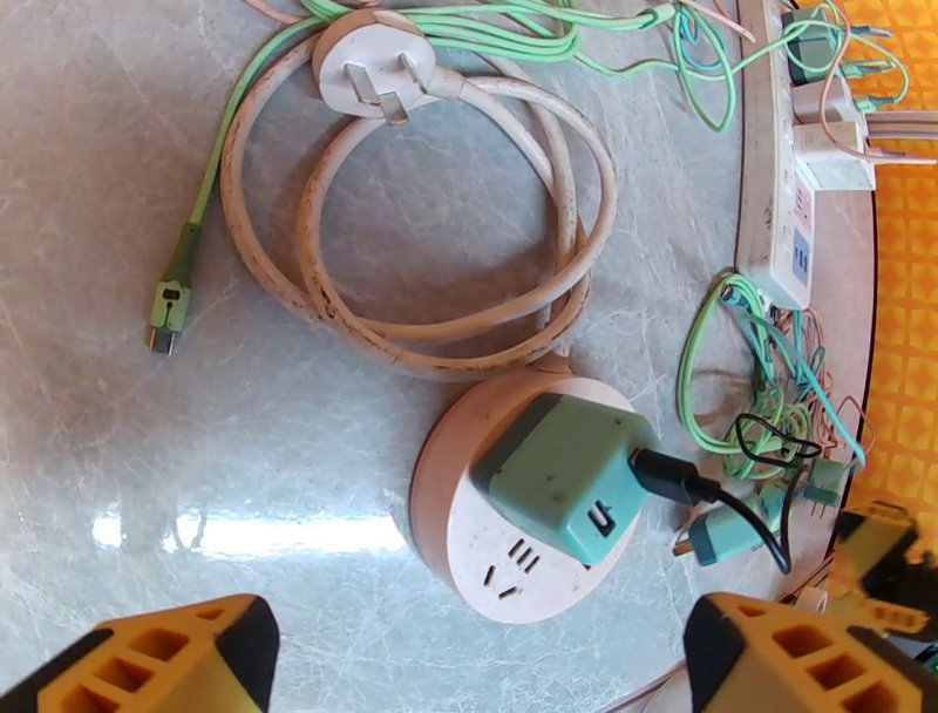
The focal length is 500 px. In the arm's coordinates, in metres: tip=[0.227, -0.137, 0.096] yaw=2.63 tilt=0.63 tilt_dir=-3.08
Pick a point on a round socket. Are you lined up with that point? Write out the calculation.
Round socket: at (463, 535)
Where the gripper would land if lowered straight down: (346, 484)
Gap right in the picture ~ 0.029 m
Gap up in the picture ~ -0.013 m
Picture right, in the arm's axes = (cos(yaw), sin(yaw)) = (cos(2.63), sin(2.63)) = (-0.872, 0.490)
Picture up, in the arm's axes = (-sin(yaw), cos(yaw)) = (-0.490, -0.872)
Move = gap right * picture right + gap up * picture up = 0.029 * (-0.872, 0.490) + (-0.013) * (-0.490, -0.872) = (-0.019, 0.026) m
Goal = tip + move = (0.227, -0.137) + (-0.019, 0.026) = (0.208, -0.111) m
Distance to move = sqrt((-0.019)**2 + 0.026**2) = 0.032 m
Lined up (within 0.02 m)? 0.032 >= 0.02, so no
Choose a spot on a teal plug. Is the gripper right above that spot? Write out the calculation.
Teal plug: at (569, 470)
Where the gripper would land if lowered straight down: (346, 484)
Gap right in the picture ~ 0.040 m
Gap up in the picture ~ 0.018 m
Picture right, in the arm's axes = (cos(yaw), sin(yaw)) = (cos(2.63), sin(2.63)) = (-0.872, 0.490)
Picture up, in the arm's axes = (-sin(yaw), cos(yaw)) = (-0.490, -0.872)
Move = gap right * picture right + gap up * picture up = 0.040 * (-0.872, 0.490) + 0.018 * (-0.490, -0.872) = (-0.044, 0.004) m
Goal = tip + move = (0.227, -0.137) + (-0.044, 0.004) = (0.183, -0.133) m
Distance to move = sqrt((-0.044)**2 + 0.004**2) = 0.044 m
Lined up (within 0.02 m)? 0.044 >= 0.02, so no
